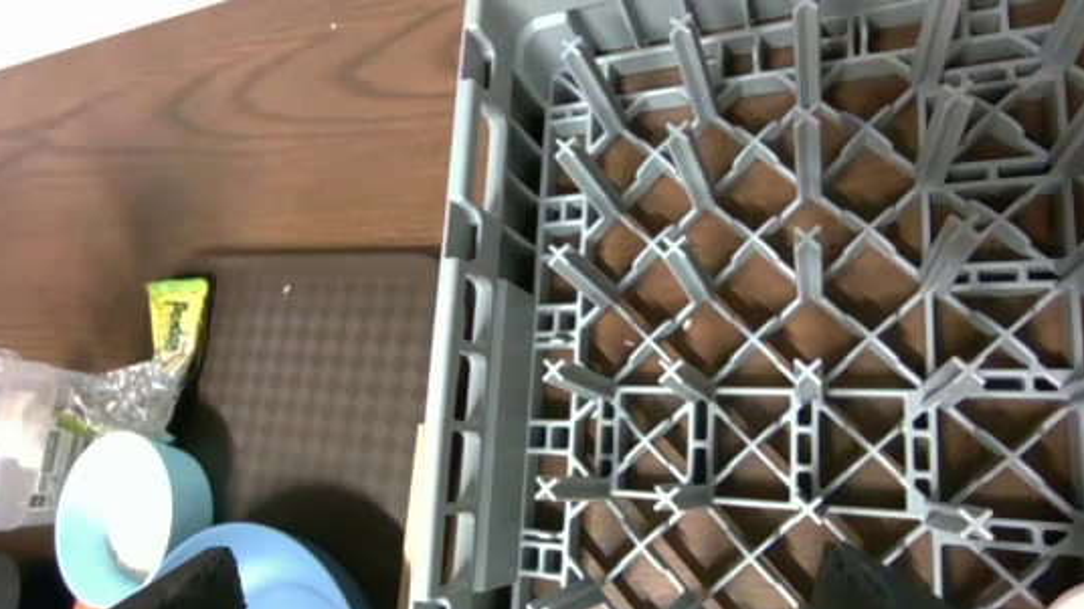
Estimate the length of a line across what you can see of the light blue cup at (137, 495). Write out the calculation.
True size ≈ 12.2 cm
Opposite edges: (59, 566), (184, 454)
Apparent size = √((184 - 59)² + (566 - 454)²) = 168 px
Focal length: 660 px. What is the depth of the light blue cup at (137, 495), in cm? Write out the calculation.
Depth = focal length · true size / apparent size = 660 · 12.2 / 168 = 47.9 cm
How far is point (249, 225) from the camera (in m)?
0.516
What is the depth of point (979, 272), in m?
0.299
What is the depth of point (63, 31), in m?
0.644
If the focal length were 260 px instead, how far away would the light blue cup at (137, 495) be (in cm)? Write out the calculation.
Depth = focal length · true size / apparent size = 260 · 12.2 / 168 = 18.9 cm
